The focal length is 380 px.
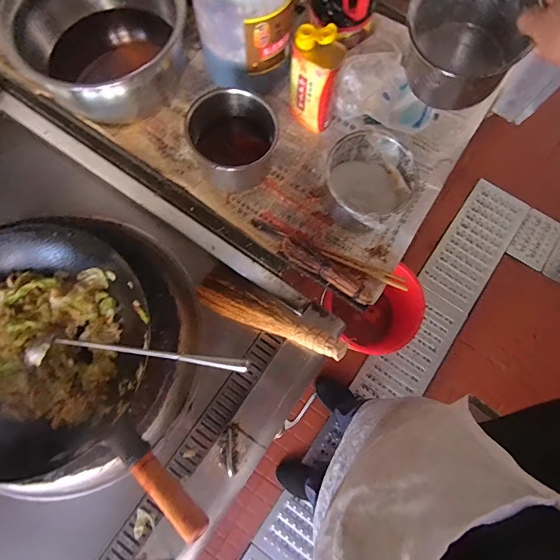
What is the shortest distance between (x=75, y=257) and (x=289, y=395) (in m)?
0.479

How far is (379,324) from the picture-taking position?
1.470 metres

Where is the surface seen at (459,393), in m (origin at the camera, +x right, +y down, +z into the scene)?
(0.679, 0.429, 1.428)

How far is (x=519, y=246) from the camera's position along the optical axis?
1.642m

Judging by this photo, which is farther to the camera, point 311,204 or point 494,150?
point 494,150

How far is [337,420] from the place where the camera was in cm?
139.8

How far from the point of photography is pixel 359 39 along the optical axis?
0.728 m

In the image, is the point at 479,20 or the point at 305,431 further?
the point at 305,431

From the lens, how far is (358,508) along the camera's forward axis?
0.332m

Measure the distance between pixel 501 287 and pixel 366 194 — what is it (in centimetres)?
117.3

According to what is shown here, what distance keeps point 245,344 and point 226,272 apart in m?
0.199

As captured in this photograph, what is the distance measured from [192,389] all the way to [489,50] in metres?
0.769

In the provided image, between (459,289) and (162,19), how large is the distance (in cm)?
138.7

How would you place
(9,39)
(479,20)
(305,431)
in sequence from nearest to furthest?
(479,20) → (9,39) → (305,431)

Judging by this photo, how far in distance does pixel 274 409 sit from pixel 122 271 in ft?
1.236

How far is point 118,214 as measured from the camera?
82.4 centimetres

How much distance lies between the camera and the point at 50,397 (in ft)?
2.113

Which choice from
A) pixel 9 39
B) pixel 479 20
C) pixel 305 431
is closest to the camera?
pixel 479 20

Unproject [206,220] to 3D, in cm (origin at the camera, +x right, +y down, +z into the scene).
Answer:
(-14.7, -11.9, 75.9)

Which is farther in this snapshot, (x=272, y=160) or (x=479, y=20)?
(x=272, y=160)

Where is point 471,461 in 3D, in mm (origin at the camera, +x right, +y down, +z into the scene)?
(139, 132, 274)

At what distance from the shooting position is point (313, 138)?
2.442 feet

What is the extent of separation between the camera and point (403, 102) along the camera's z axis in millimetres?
749
